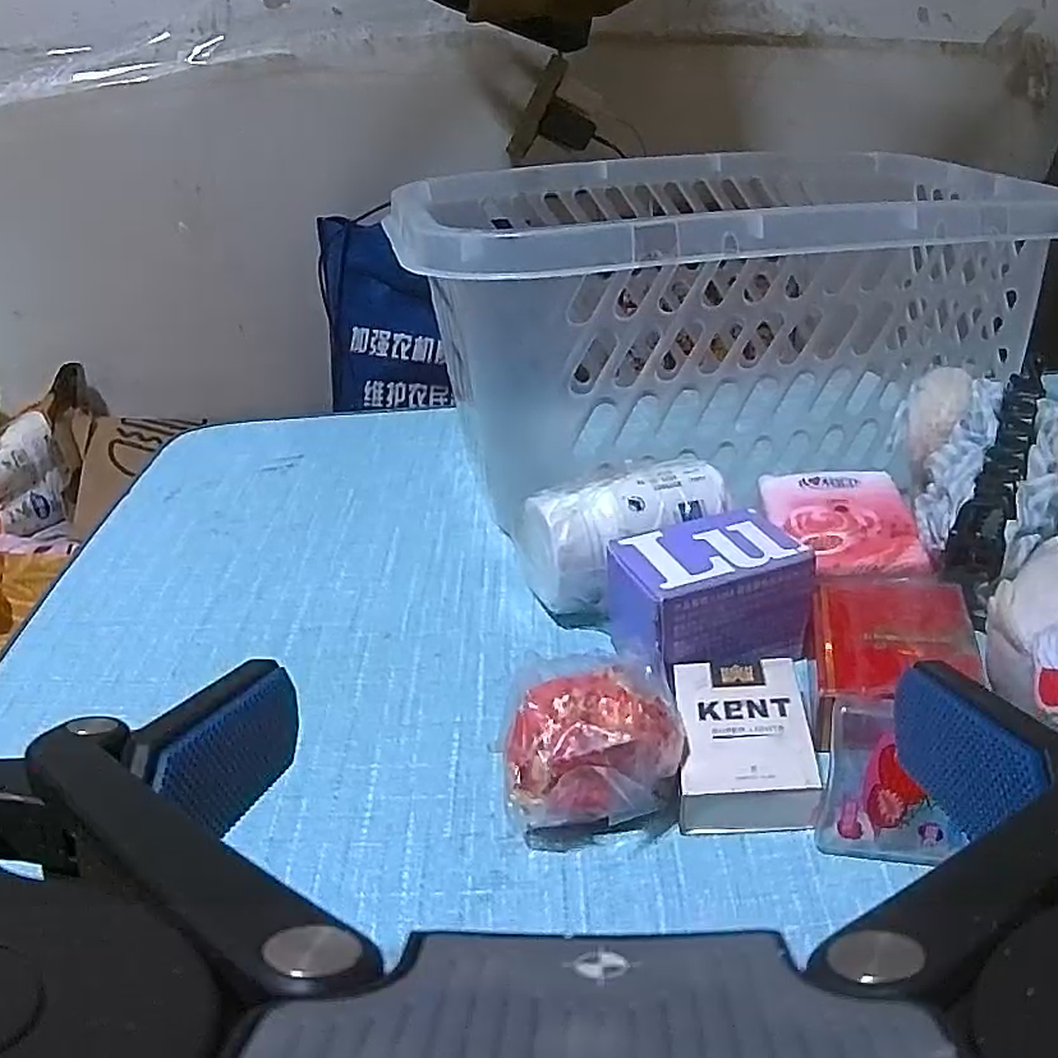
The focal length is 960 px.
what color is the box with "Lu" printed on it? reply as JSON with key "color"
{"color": "purple"}

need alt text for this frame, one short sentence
A black gripper with blue pads faces small packaged items and a basket on a light blue tabletop.

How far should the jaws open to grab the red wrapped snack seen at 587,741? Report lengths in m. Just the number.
0.045

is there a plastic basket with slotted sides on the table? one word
Yes

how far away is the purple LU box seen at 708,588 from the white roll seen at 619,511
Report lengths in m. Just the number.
0.055

